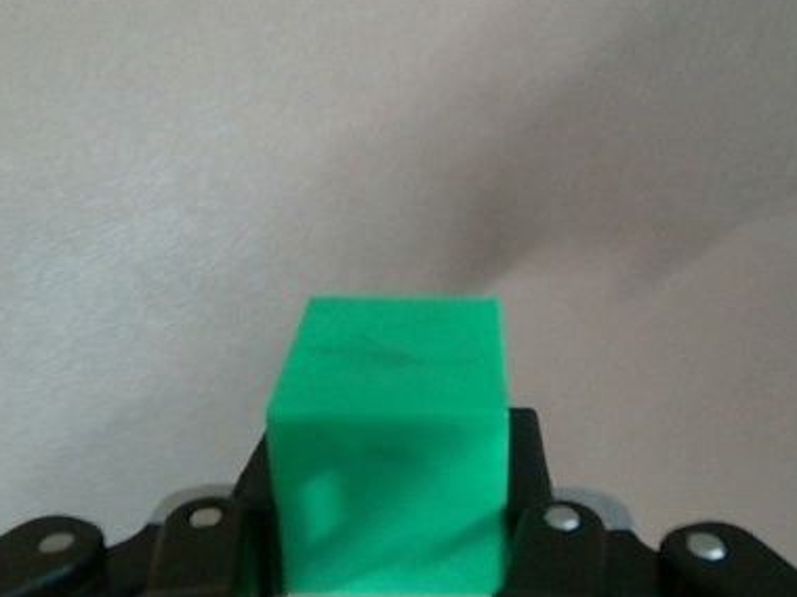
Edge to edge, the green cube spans 0.034 m.
